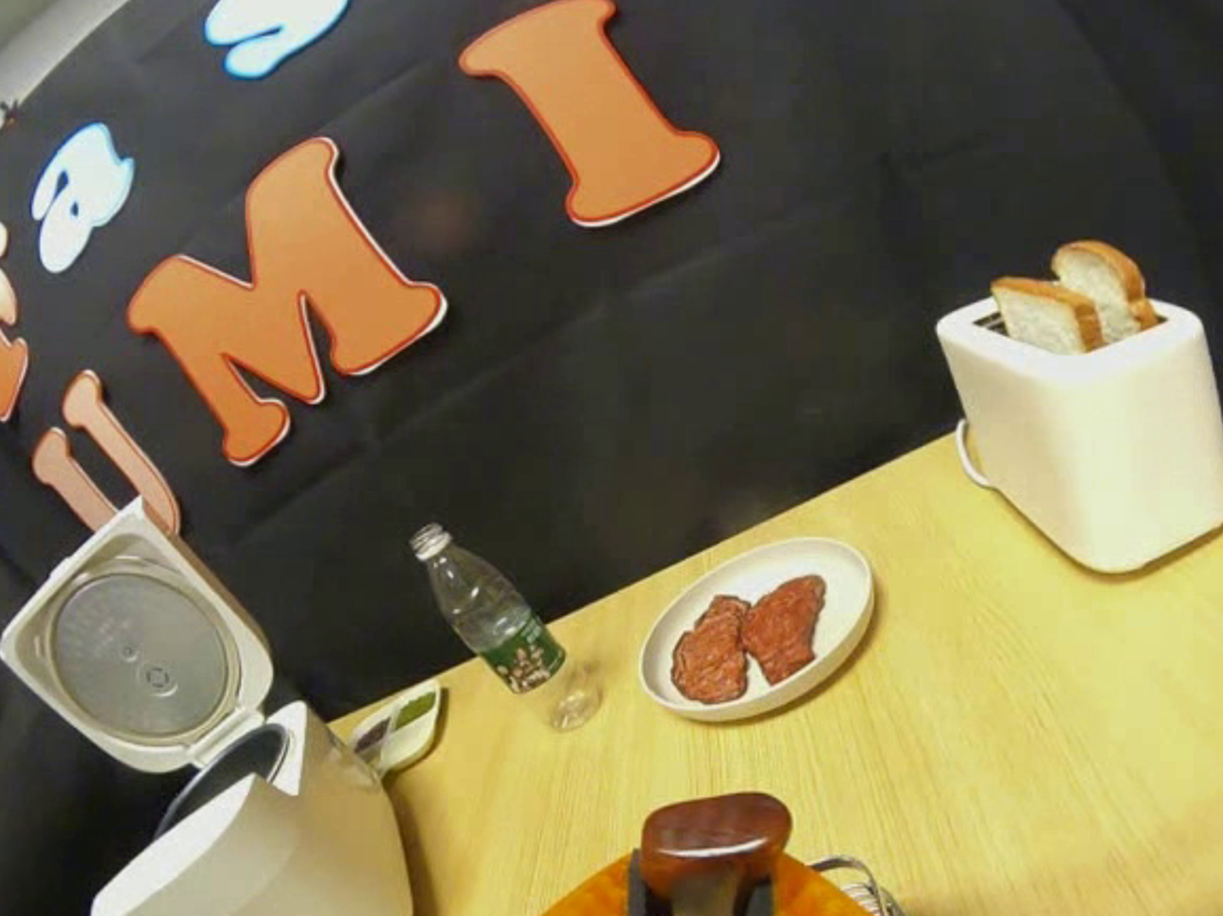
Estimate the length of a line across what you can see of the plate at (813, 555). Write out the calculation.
Actual size ≈ 20.2 cm
Opposite edges: (646, 688), (871, 575)
Apparent size = √((871 − 646)² + (688 − 575)²) = 252 px
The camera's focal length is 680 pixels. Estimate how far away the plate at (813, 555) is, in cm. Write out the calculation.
Distance from the camera = focal length × actual size / apparent size = 680 × 20.2 / 252 = 54.5 cm
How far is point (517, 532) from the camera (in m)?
0.76
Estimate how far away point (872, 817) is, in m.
0.33
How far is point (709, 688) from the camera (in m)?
0.49
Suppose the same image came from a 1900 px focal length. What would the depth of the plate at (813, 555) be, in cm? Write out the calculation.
Distance from the camera = focal length × actual size / apparent size = 1900 × 20.2 / 252 = 152.3 cm
